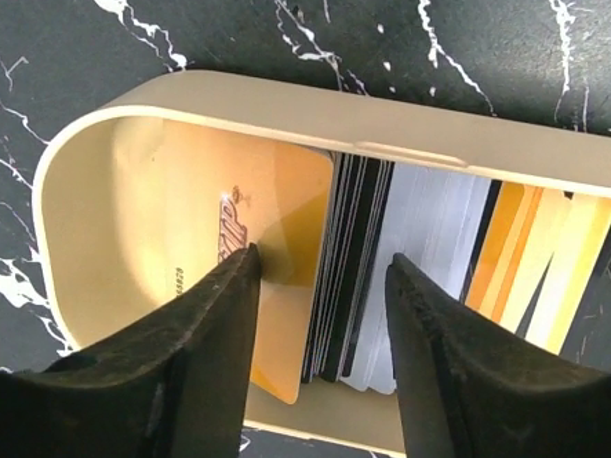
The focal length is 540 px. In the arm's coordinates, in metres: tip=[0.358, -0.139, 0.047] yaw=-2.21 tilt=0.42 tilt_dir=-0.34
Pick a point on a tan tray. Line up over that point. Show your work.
Tan tray: pixel (97, 243)
Where the gripper would land: (321, 261)
Error right in the image ≈ -0.073 m
Error up in the image ≈ -0.007 m (measured in the arm's xy plane; from this camera angle, the point appears above the landing spot)
Image right, in the arm's axes = (cos(yaw), sin(yaw)) = (cos(-2.21), sin(-2.21)) = (-0.597, -0.803)
Image up, in the arm's axes = (-sin(yaw), cos(yaw)) = (0.803, -0.597)
Move = error right × image right + error up × image up = -0.073 × (-0.597, -0.803) + (-0.007) × (0.803, -0.597) = (0.038, 0.063) m
Target = tip + move = (0.358, -0.139) + (0.038, 0.063) = (0.396, -0.076) m
Length of the move = √(0.038² + 0.063²) = 0.074 m
Already lined up (within 0.02 m)? 0.074 ≥ 0.02, so no
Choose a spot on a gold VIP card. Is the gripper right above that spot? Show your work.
Gold VIP card: pixel (242, 189)
Where the gripper would land: (321, 261)
Error right in the image ≈ -0.023 m
Error up in the image ≈ 0.017 m
Image right, in the arm's axes = (cos(yaw), sin(yaw)) = (cos(-2.21), sin(-2.21)) = (-0.597, -0.803)
Image up, in the arm's axes = (-sin(yaw), cos(yaw)) = (0.803, -0.597)
Move = error right × image right + error up × image up = -0.023 × (-0.597, -0.803) + 0.017 × (0.803, -0.597) = (0.027, 0.008) m
Target = tip + move = (0.358, -0.139) + (0.027, 0.008) = (0.385, -0.131) m
Length of the move = √(0.027² + 0.008²) = 0.028 m
Lined up (within 0.02 m)? 0.028 ≥ 0.02, so no
